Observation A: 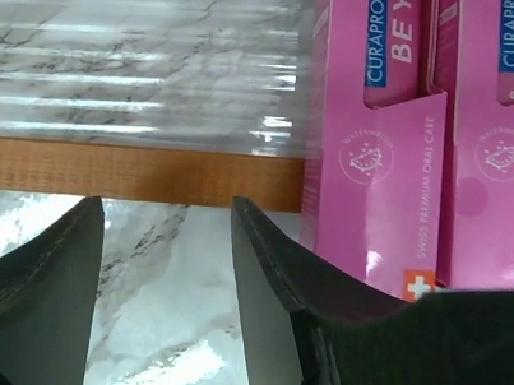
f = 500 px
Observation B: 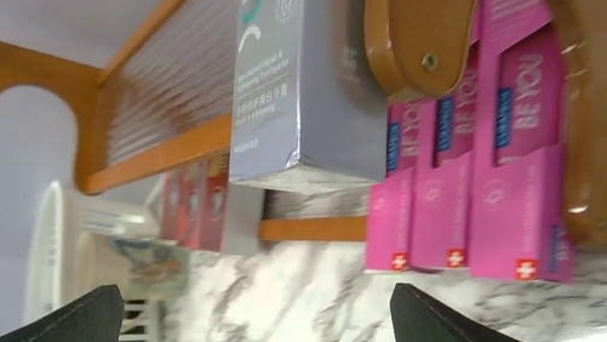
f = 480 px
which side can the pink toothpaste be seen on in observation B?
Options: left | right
right
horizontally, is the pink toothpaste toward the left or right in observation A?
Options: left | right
right
